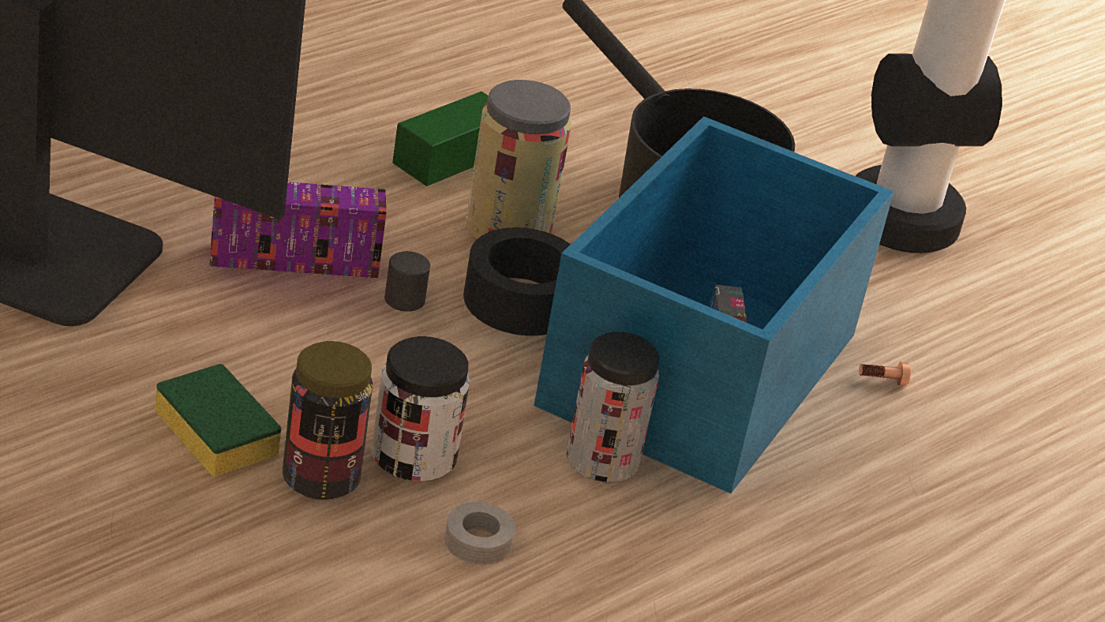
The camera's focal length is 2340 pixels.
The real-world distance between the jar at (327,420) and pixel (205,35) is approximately 0.35 m.
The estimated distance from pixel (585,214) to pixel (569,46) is 0.35 m.
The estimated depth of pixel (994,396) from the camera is 2.25 m.
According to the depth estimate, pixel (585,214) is 2.40 m from the camera.
